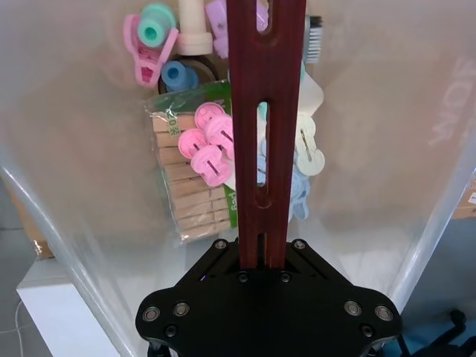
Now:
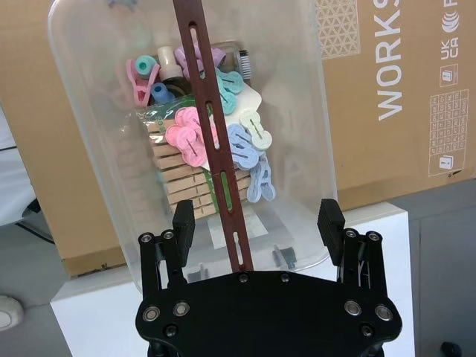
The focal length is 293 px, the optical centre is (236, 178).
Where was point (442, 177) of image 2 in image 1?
[467, 210]
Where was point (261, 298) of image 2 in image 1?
on the gripper
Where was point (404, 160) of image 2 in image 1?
[435, 189]
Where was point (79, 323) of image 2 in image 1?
[49, 310]
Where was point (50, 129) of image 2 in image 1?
[18, 93]
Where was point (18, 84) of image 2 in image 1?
out of view
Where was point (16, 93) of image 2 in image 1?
out of view
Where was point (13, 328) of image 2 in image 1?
out of view
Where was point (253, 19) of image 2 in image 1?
out of view
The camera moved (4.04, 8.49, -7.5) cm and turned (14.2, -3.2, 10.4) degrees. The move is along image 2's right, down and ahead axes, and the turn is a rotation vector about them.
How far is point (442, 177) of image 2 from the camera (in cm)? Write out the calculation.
Match in image 1: (467, 210)
Lens distortion: small
With the camera's turn undone = (467, 210) rotated by (-14.2, 3.2, -10.4) degrees = (515, 241)
Disparity in x = 515 - 442 = 73 px
Pixels from centre = 515 - 236 = 279 px
Depth = (focal length * move right - pixels from centre * move ahead) / disparity = (293 * 4.04 - 279 * (-7.5)) / 73 = (1183.72 - (-2092.5)) / 73 = 3276.22 / 73 = 44.9 cm
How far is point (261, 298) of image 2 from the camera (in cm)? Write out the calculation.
Match in image 1: it moves with the camera, so can't triangulate
Estimated depth: about 11.2 cm
